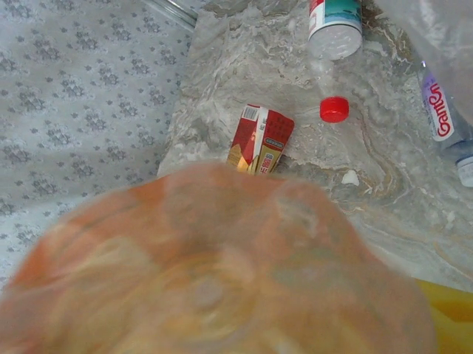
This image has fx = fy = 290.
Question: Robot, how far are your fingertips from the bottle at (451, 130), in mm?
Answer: 220 mm

